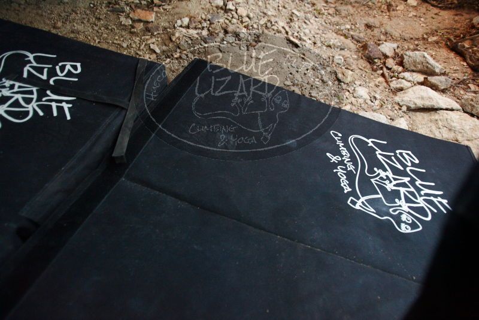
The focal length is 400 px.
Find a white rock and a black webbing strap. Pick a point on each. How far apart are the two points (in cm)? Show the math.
White rock: pixel (424, 99), depth: about 150.0 cm
Black webbing strap: pixel (130, 114), depth: about 110.5 cm
Offset in the image plane: about 100.0 cm
Depth offset = 150.0 - 110.5 = 39.5 cm
Distance = sqrt(offset in the image plane^2 + depth offset^2) = sqrt(100.0^2 + 39.5^2) = 107.5 cm
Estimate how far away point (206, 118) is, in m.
1.176
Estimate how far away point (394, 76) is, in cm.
163.4
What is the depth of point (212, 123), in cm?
116.6
